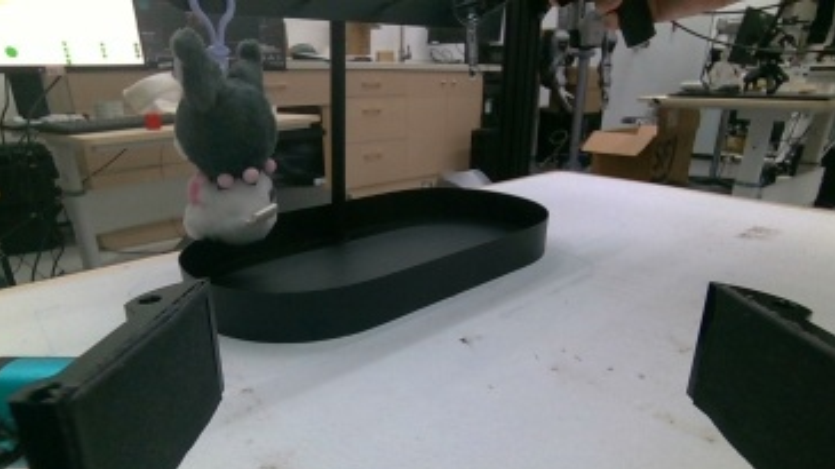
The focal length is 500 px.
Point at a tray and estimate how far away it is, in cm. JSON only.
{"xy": [360, 259], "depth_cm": 38.2}
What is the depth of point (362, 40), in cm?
318.9
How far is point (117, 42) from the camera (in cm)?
150.6
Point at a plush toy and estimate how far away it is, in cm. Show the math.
Pixel: (225, 113)
Edges: (223, 70), (228, 242)
Size in pixels = √((228 - 223)² + (242 - 70)²) = 172 px
Actual size ≈ 10.5 cm
Depth = focal length · actual size / size in pixels = 500 · 10.5 / 172 = 30.5 cm
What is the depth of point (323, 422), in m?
0.202
